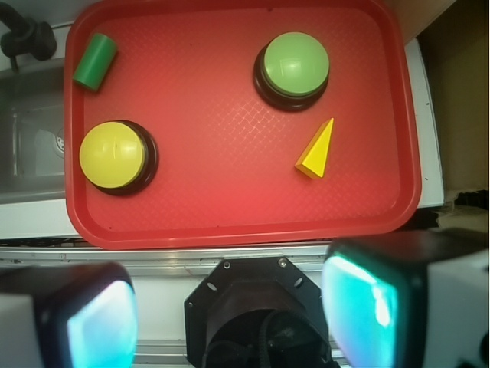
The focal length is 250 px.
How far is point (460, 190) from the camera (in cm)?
29.3
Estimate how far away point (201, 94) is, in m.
0.30
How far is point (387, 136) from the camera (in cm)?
29.9
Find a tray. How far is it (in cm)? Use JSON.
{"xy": [230, 207], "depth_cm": 29.3}
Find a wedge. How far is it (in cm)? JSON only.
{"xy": [316, 149], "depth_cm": 26.7}
